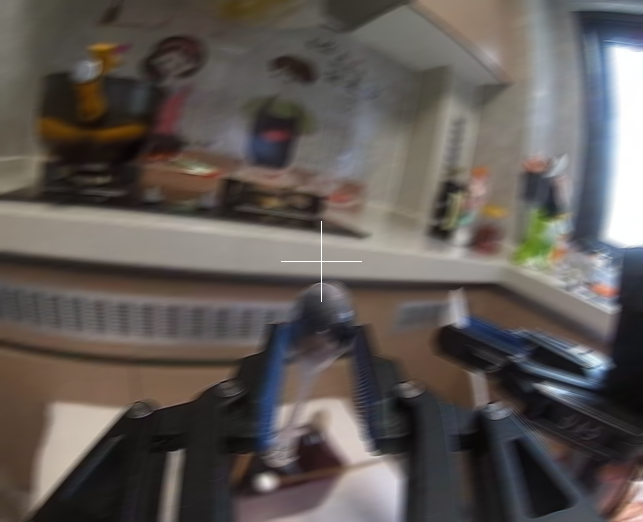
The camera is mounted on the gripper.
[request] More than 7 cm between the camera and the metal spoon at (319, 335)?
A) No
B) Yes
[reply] B
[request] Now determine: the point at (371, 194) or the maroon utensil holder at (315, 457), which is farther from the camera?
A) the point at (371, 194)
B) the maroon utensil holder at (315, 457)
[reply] A
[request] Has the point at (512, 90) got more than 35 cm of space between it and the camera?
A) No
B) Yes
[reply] B
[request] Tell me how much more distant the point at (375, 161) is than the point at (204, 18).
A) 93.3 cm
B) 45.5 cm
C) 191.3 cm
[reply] B
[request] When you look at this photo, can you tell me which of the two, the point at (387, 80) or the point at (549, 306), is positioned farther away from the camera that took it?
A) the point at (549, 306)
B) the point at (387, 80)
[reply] B
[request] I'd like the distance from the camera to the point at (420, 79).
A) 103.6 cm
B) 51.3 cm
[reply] A
